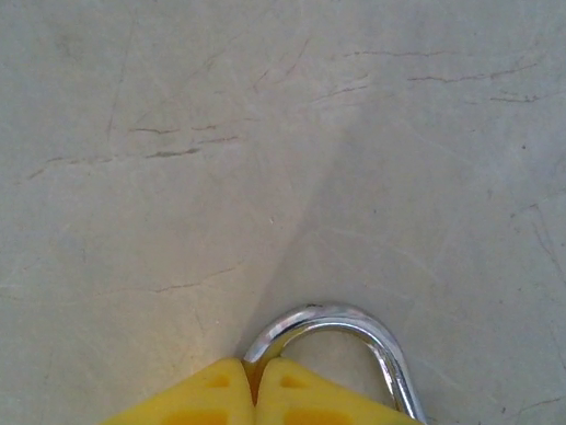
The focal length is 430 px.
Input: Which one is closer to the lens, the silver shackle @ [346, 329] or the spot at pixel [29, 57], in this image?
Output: The spot at pixel [29, 57]
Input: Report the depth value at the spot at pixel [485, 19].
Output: 9.1cm
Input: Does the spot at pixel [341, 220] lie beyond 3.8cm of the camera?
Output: Yes
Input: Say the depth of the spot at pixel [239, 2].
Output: 8.0cm
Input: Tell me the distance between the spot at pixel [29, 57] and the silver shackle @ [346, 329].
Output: 8.2cm
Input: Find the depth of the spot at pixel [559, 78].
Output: 9.7cm
